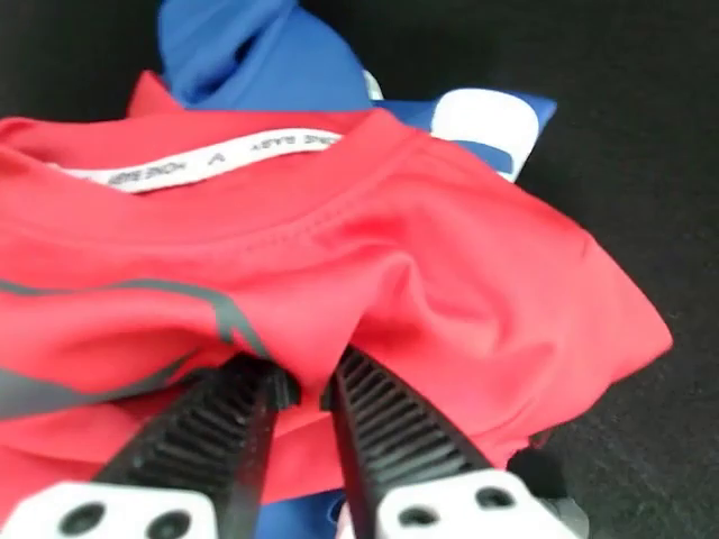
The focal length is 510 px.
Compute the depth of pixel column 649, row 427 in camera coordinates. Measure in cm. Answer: 18.3 cm
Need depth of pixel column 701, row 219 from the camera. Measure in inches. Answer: 7.0 in
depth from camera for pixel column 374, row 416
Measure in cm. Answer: 9.6 cm
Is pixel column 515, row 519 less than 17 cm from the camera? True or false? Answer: true
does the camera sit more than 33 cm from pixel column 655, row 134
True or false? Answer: false
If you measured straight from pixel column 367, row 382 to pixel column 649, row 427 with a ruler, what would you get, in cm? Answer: 13.4 cm
